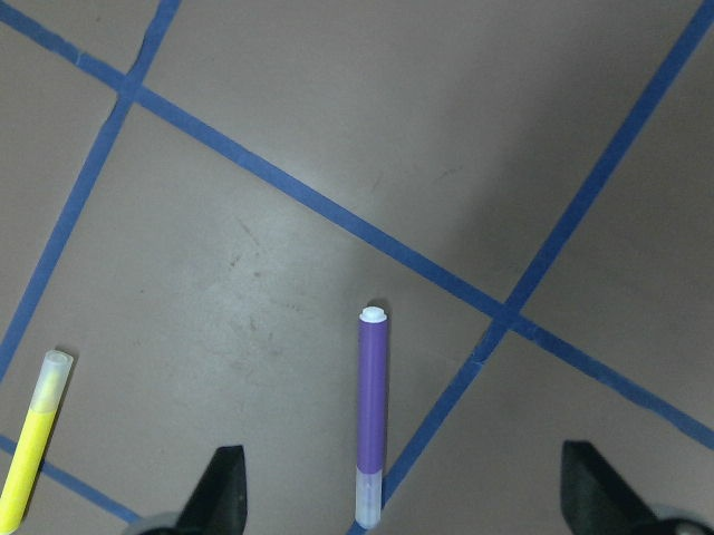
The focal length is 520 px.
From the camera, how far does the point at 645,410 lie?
29.7cm

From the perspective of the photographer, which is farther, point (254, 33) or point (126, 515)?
point (126, 515)

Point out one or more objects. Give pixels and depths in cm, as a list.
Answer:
- purple pen (370, 417): 29.9 cm
- yellow pen (34, 446): 31.9 cm

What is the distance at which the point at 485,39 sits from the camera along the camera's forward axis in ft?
0.867

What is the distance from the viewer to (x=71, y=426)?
32.6 cm

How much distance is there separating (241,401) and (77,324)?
0.109 meters

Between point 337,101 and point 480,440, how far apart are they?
0.211 m

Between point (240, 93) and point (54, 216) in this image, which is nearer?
point (240, 93)

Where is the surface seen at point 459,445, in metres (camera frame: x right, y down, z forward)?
(0.059, 0.105, 0.310)

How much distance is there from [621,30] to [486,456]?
0.244m

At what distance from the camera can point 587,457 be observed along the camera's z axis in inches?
5.23

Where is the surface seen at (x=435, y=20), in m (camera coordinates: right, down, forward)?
(0.039, -0.127, 0.264)

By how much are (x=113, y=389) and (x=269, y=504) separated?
0.121m

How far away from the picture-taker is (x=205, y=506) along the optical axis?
0.371 ft

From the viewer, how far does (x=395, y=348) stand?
30.1 cm

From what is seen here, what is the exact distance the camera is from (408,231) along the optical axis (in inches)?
11.28

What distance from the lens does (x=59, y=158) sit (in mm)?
292

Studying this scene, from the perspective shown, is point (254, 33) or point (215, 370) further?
point (215, 370)
